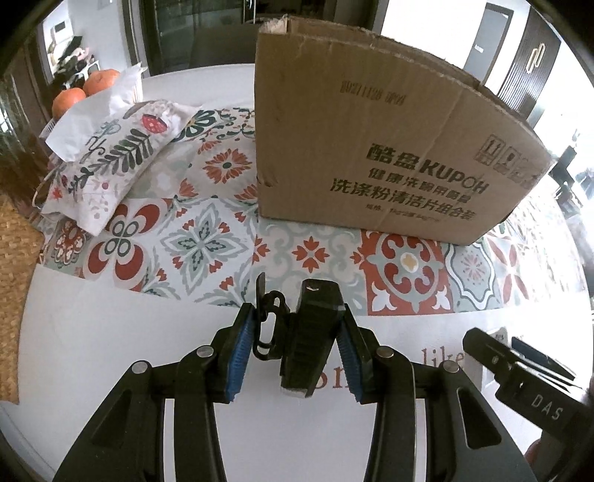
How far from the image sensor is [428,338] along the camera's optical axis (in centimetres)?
15.9

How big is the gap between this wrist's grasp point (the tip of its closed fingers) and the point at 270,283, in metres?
0.048

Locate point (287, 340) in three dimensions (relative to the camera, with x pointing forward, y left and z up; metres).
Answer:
(0.099, 0.003, -0.040)

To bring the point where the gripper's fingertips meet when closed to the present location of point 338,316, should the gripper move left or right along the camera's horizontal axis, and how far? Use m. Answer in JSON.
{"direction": "right", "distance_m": 0.019}

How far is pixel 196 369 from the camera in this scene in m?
0.061

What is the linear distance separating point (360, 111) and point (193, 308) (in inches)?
6.71

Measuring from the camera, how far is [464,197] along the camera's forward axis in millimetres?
139

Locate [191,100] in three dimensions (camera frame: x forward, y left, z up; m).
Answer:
(0.313, 0.186, 0.272)

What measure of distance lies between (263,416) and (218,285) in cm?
10.3

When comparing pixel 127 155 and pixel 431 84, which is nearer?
pixel 431 84

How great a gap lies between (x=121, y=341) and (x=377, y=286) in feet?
0.719

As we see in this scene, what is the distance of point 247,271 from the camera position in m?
0.176

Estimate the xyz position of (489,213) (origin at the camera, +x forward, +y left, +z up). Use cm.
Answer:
(14.9, -17.7, 3.5)

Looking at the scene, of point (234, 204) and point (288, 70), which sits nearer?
point (288, 70)

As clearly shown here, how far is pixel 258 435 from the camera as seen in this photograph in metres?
0.119

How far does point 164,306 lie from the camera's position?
156 mm

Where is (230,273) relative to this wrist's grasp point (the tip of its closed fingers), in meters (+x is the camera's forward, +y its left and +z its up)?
(0.043, 0.050, 0.018)

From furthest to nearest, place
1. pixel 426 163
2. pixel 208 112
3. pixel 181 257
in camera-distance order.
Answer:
pixel 208 112 > pixel 181 257 > pixel 426 163

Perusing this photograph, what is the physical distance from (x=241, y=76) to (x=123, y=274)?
0.455 meters

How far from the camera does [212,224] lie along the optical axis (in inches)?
7.60

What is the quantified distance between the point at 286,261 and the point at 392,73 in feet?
0.494

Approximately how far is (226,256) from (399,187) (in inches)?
5.63

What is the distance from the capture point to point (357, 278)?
180 mm

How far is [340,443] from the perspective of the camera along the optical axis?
119mm

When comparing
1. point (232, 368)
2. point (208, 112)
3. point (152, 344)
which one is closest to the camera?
point (232, 368)

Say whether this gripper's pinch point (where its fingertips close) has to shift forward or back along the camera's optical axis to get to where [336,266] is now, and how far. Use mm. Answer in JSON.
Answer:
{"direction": "forward", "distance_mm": 54}

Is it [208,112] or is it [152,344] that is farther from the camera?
[208,112]
